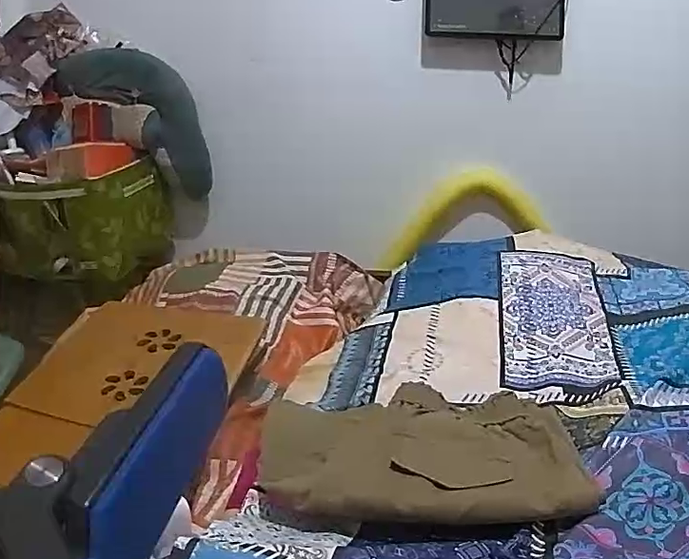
how far is it point [304, 284] to point [514, 551]
I need it in m. Answer in a sentence. The direct distance between point [304, 284] and point [514, 551] works out to 0.84m.
point [304, 284] vs point [339, 213], which is further away
Answer in a sentence. Of the pair point [304, 284] and point [339, 213], the one farther out is point [339, 213].
What's the 3D distance point [339, 213] to point [639, 202] in m? Answer in a sentence. Point [339, 213] and point [639, 202] are 0.96m apart.
Find the depth of point [545, 337]. I need it in m. Answer in a sentence. From the viewpoint of this photo, point [545, 337] is 0.83m away.
Find the depth of point [639, 202]. I need it in m. Answer in a sentence. From the viewpoint of this photo, point [639, 202] is 1.67m away.
Find out if point [416, 214] is farther than 3.5m from the camera
Answer yes or no. No
Could you work out the distance between point [545, 337] and point [416, 214] in m? Answer in a sentence. Measured in 3D, the distance from point [545, 337] to point [416, 214] is 1.04m.
Is it point [391, 259] or point [514, 551] that's farther from the camera? Answer in a sentence. In this photo, of point [391, 259] and point [514, 551], the more distant one is point [391, 259].
